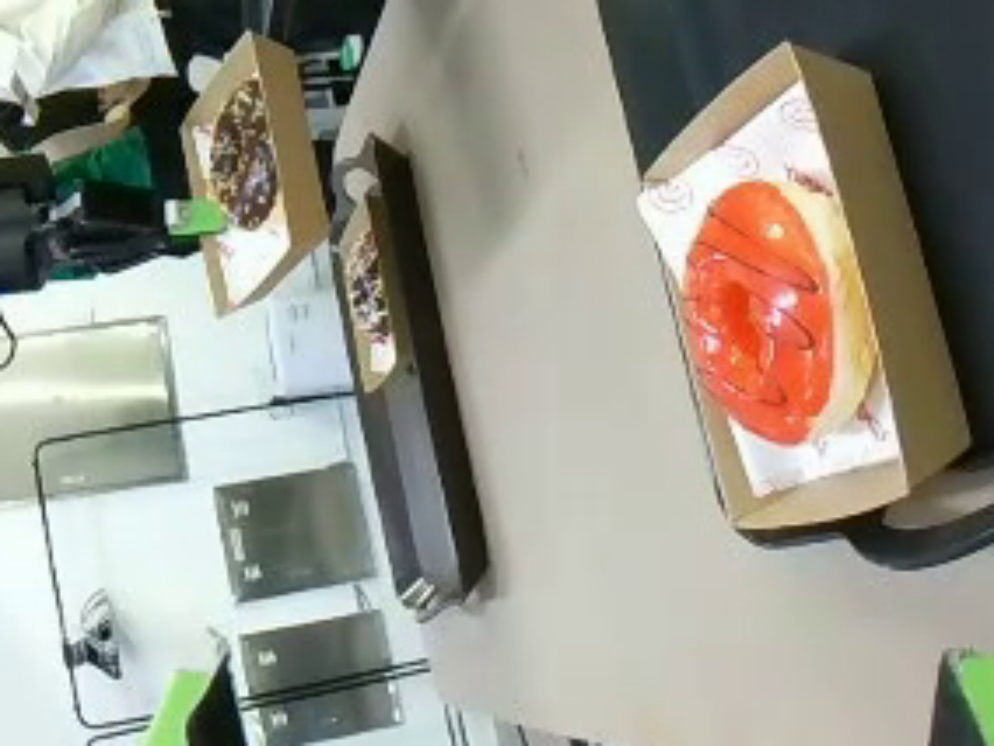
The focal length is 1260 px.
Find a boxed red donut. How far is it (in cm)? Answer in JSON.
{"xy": [778, 218], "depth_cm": 40.7}
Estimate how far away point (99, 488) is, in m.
4.36
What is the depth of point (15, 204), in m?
0.75
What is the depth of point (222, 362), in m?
4.60
